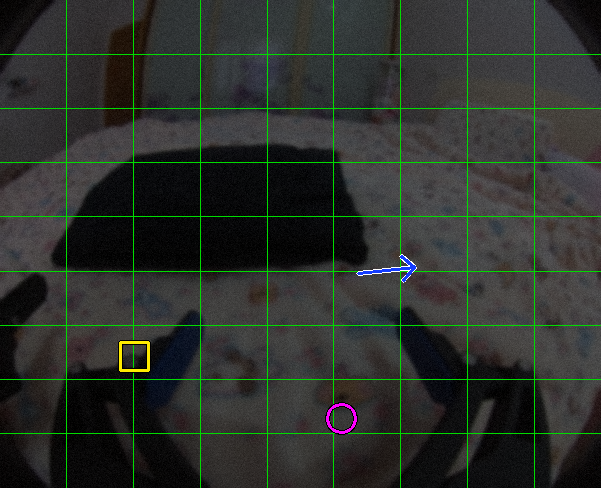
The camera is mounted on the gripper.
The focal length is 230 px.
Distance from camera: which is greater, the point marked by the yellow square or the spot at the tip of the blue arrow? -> spot at the tip of the blue arrow
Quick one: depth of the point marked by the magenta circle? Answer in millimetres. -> 79
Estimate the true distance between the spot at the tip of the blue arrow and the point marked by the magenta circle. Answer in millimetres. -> 139
